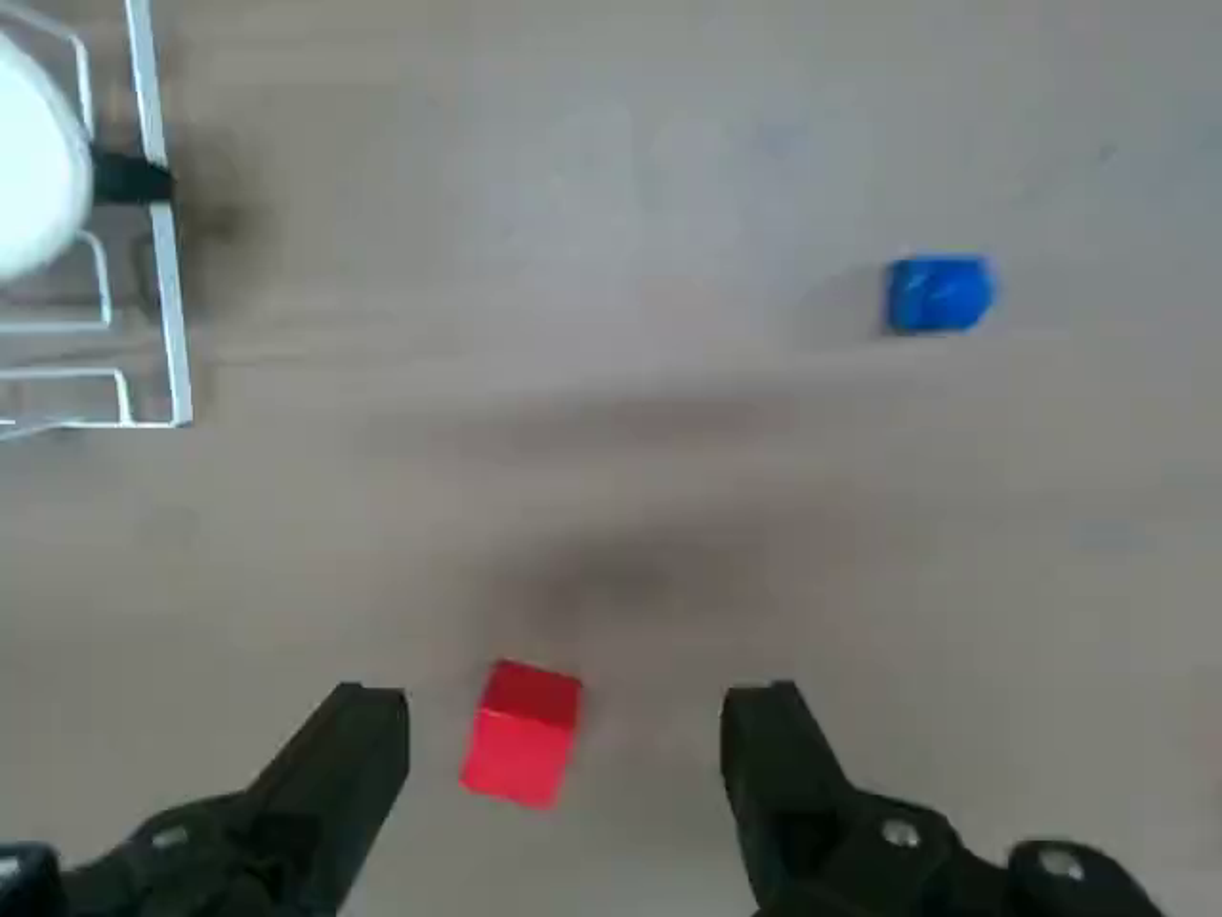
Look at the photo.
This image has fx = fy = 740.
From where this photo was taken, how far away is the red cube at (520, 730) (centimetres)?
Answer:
36.2
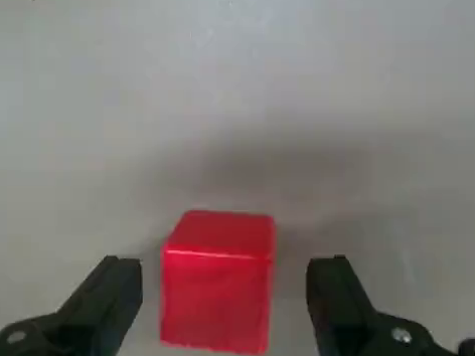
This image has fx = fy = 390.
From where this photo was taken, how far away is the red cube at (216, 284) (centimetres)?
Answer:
16.0
